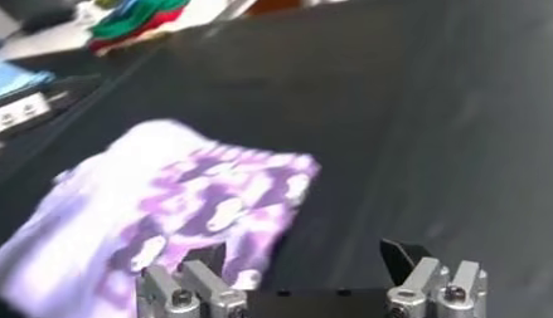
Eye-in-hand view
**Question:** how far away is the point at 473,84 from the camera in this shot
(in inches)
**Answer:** Roughly 15.3in

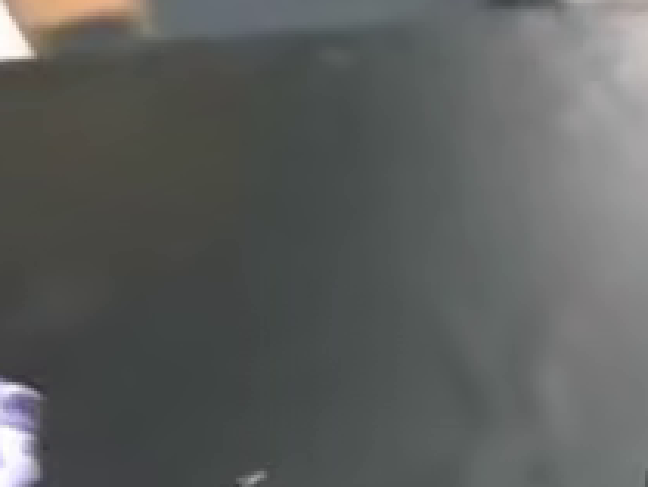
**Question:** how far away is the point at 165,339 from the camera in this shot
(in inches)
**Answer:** Roughly 15.4in

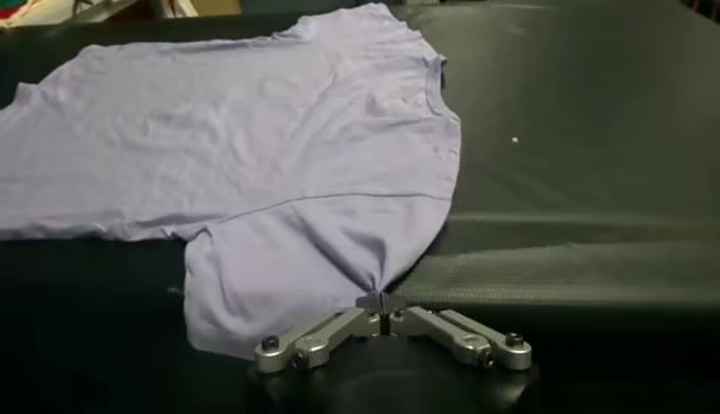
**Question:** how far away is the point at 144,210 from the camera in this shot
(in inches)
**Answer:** Roughly 12.1in

